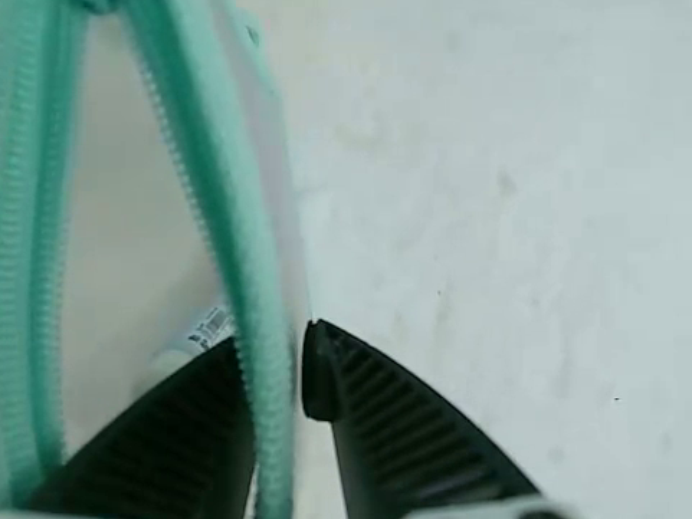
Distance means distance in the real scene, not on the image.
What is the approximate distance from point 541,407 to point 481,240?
81 millimetres

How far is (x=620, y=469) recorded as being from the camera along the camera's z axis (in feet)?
1.002

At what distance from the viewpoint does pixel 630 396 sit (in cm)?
30.6

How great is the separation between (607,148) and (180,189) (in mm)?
197

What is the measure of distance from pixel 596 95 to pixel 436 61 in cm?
7.8

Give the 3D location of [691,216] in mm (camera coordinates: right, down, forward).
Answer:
(163, -21, 309)

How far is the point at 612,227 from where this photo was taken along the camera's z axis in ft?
0.997

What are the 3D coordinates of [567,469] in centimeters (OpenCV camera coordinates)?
(10.2, 9.6, 30.3)

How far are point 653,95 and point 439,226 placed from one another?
121 mm

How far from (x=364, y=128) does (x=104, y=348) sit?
0.483 ft

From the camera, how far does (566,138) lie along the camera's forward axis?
0.301 metres

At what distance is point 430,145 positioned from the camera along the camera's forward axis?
0.294 meters

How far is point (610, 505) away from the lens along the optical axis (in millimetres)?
304

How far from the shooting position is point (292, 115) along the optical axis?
0.286 meters

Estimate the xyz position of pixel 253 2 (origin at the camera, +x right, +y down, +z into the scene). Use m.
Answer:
(-0.041, -0.114, 0.284)

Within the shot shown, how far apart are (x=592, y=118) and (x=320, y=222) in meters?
0.137

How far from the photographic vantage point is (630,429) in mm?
306

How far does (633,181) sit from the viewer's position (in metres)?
0.305
